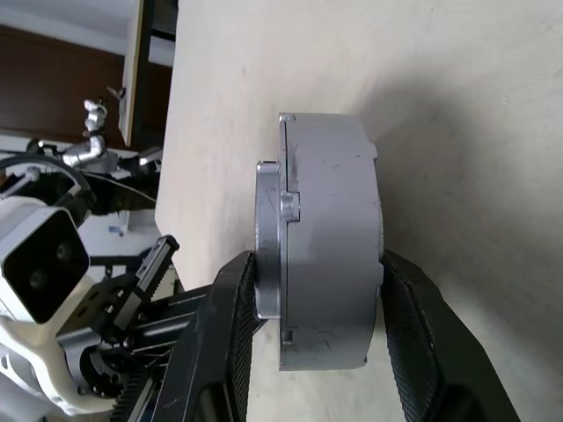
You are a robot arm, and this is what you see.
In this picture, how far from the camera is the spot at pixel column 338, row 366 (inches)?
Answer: 3.7
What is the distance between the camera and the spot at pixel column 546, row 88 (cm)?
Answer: 8.6
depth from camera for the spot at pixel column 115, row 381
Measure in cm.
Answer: 15.3
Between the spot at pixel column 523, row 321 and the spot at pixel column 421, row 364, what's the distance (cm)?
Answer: 4.1
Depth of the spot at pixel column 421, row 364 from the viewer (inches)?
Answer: 2.6
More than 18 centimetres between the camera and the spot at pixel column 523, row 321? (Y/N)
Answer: N.
